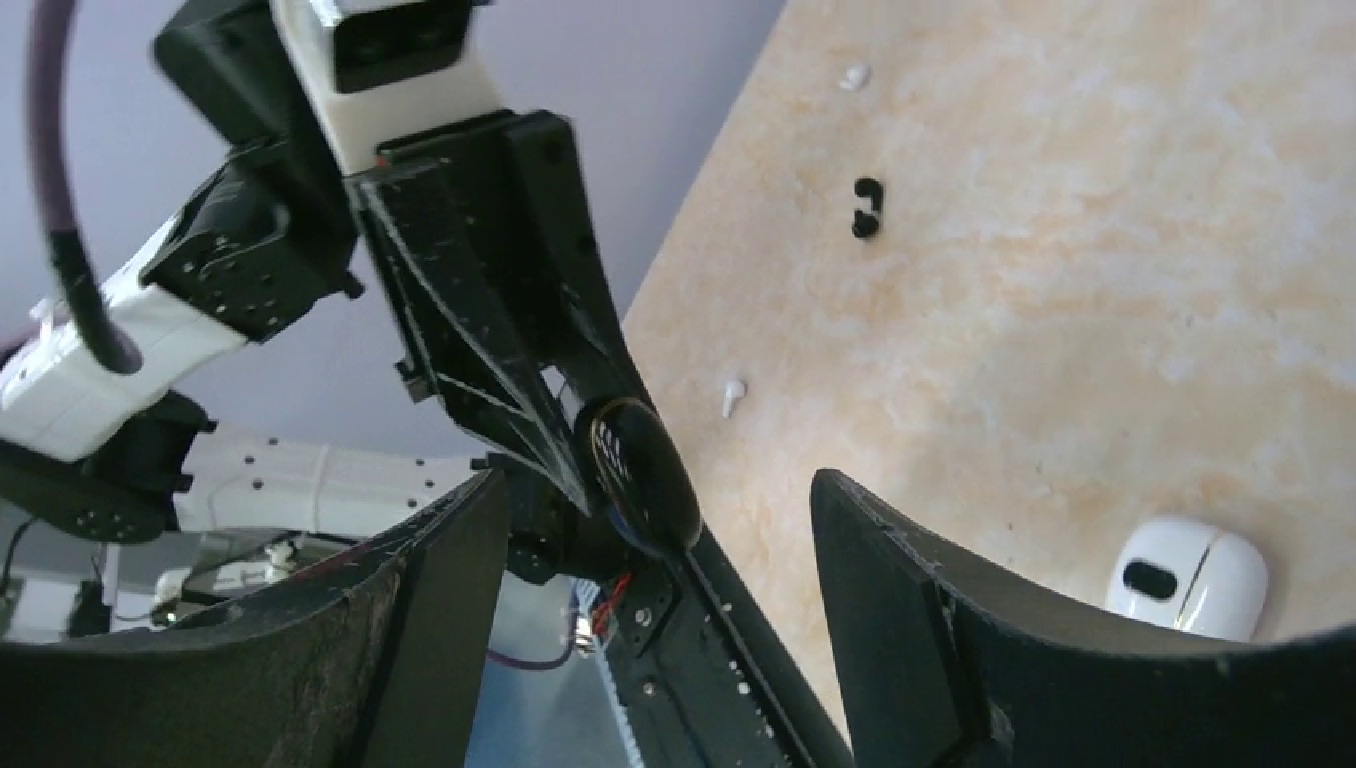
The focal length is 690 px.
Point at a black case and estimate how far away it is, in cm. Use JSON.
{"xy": [640, 464], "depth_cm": 20.3}
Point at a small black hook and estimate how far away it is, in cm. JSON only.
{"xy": [867, 228], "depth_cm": 47.8}
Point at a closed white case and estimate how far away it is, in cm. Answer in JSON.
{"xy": [1192, 580], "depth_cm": 24.3}
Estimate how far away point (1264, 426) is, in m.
0.26
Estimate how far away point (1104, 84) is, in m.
0.36
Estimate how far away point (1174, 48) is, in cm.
33.8
